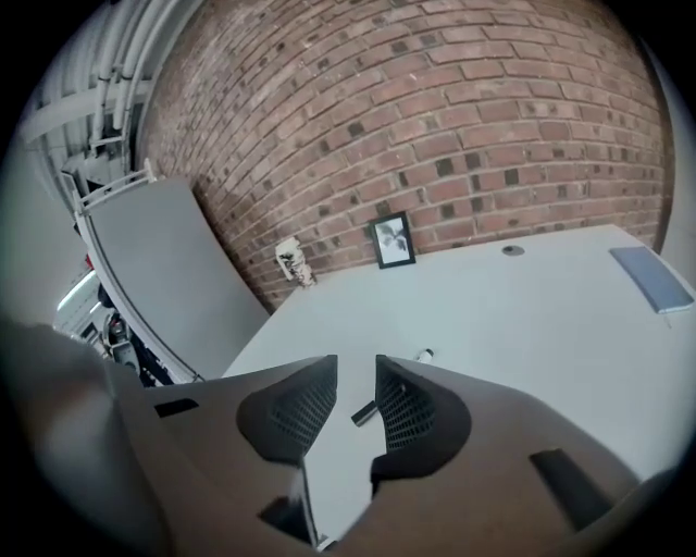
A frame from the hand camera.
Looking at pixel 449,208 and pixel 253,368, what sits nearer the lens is pixel 253,368.
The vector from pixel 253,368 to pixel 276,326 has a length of 0.140 m.
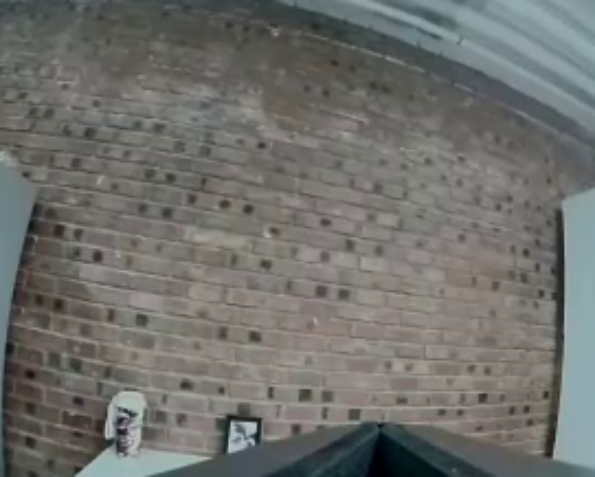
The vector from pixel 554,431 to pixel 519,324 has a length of 0.564 m.
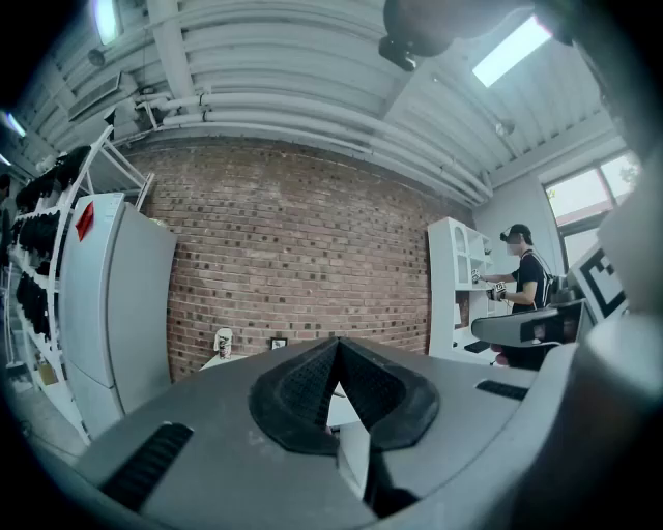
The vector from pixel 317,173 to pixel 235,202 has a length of 0.702 m.
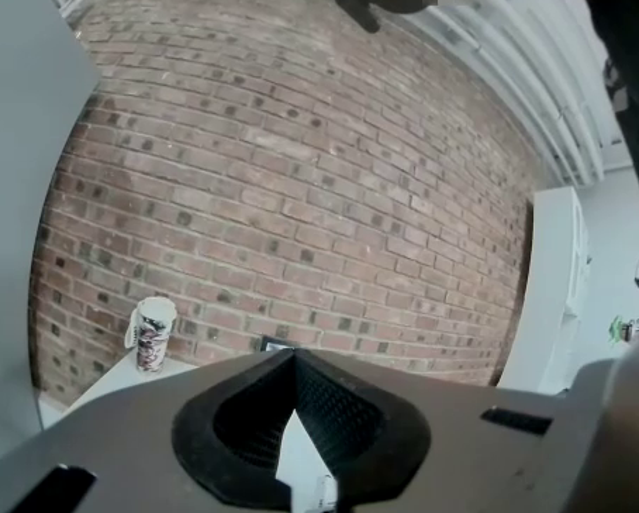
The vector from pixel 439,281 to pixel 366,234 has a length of 0.379 m.
